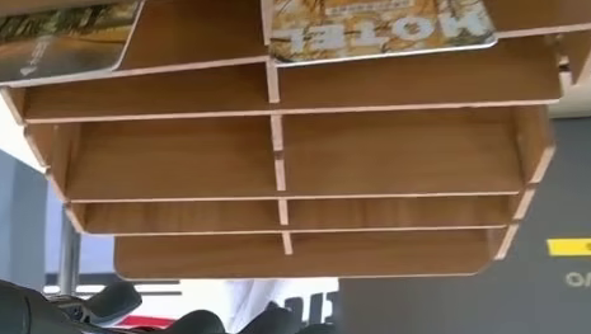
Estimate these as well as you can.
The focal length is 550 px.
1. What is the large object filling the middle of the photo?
It is a brown wooden rack with several shelves or slots.
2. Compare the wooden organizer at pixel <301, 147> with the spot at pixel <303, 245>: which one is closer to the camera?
The wooden organizer at pixel <301, 147>.
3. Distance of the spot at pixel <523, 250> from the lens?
41.0 centimetres.
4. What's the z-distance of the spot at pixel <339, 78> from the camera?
19.3 centimetres.
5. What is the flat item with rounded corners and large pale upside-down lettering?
A printed card or sign
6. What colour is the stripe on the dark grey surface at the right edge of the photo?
The stripe is yellow.
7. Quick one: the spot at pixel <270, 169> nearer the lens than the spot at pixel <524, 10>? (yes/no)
No.
